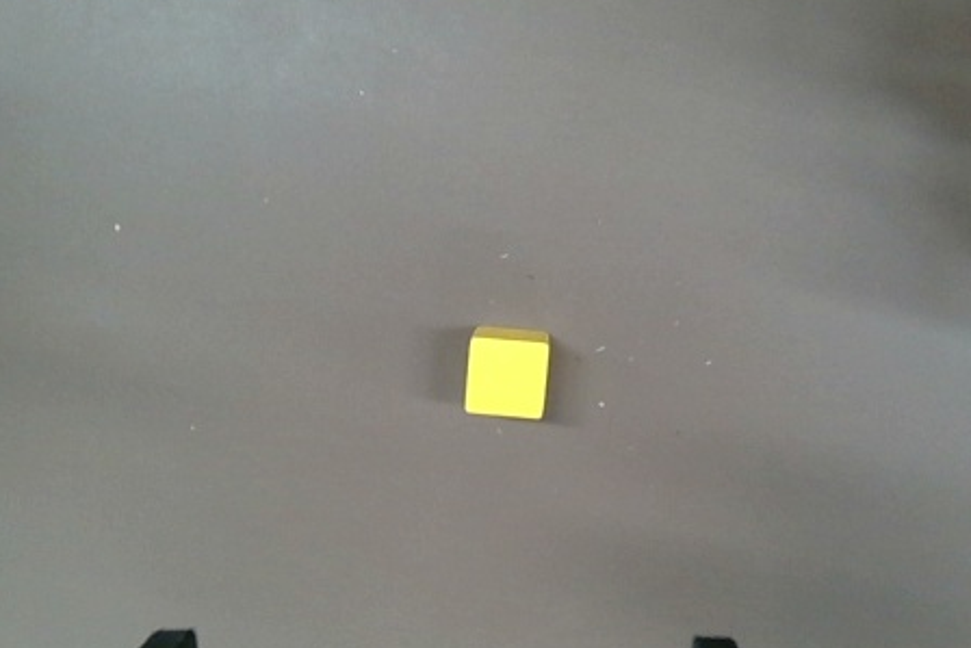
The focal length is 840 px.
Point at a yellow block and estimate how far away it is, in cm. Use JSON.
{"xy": [510, 360], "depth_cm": 52.3}
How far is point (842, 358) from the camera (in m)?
0.561
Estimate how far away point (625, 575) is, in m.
0.597
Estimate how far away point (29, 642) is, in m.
0.631
